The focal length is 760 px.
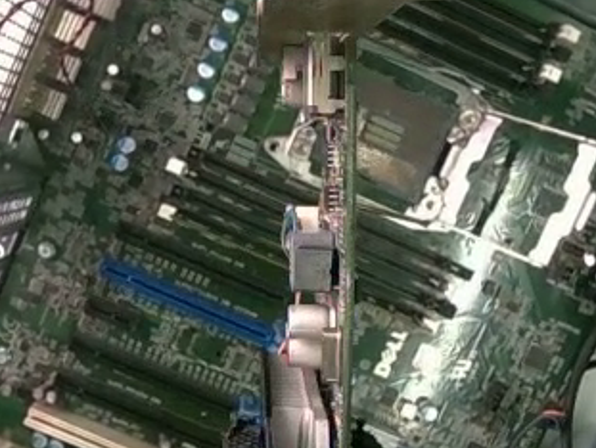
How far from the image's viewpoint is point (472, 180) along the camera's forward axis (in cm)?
37.5

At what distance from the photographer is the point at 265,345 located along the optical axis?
0.376 m

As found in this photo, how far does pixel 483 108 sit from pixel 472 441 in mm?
170

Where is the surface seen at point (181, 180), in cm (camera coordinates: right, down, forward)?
(-5.7, -2.1, 36.7)

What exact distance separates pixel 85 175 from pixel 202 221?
0.062 meters

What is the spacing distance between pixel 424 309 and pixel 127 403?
0.512ft

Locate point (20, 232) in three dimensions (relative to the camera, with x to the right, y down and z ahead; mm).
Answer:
(-135, 4, 359)

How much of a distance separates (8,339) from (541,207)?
27.5 centimetres

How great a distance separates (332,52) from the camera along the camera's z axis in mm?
135

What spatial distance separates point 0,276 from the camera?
358 mm

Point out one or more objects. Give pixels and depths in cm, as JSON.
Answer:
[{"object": "motherboard", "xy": [131, 234], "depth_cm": 36.8}]

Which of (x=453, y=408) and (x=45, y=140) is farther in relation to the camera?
(x=453, y=408)

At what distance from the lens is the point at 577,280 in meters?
0.388

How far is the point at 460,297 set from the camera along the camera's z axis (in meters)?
0.384

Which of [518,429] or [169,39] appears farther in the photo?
[518,429]

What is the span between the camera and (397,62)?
0.371 m

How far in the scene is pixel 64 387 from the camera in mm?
372
